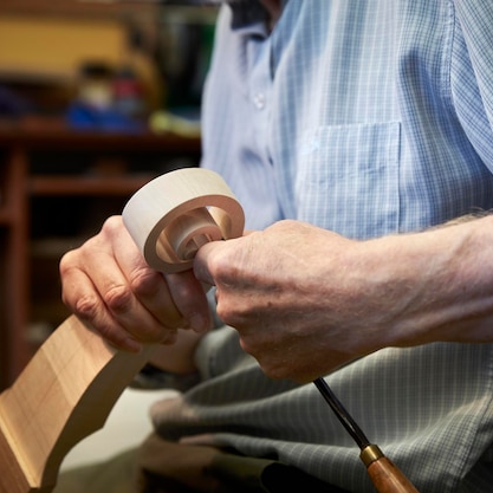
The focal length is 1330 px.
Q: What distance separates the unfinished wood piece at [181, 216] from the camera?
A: 88.9 cm
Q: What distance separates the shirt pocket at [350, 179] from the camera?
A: 99.2 cm
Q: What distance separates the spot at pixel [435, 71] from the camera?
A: 93.3 cm
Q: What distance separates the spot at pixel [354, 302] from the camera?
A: 82.3 cm
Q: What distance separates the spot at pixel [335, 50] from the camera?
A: 102.7 cm
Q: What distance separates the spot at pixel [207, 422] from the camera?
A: 109.2 cm
